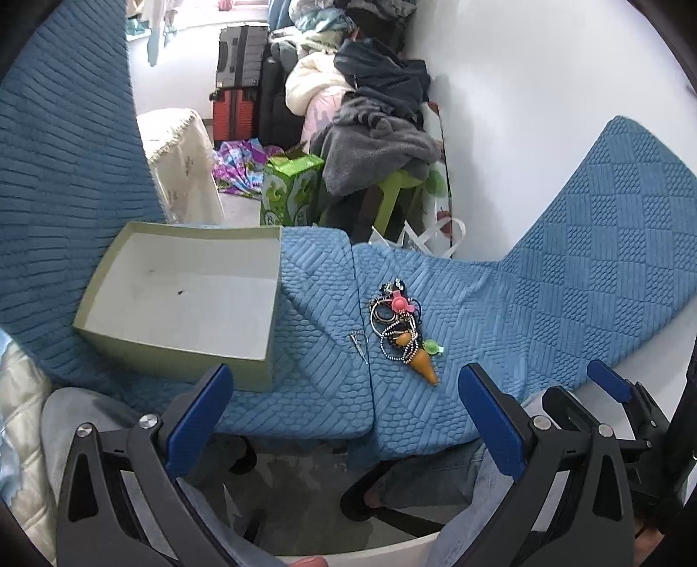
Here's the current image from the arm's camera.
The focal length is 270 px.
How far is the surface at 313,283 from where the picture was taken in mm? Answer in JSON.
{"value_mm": 415}
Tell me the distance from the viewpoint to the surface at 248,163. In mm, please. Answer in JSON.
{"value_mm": 1205}
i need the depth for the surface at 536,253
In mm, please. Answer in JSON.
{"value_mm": 457}
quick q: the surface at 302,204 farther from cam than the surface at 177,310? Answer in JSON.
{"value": true}
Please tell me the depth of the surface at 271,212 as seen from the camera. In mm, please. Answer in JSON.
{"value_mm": 843}
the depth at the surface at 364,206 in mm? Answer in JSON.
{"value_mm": 864}
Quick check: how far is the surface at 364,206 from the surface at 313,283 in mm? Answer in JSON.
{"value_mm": 532}
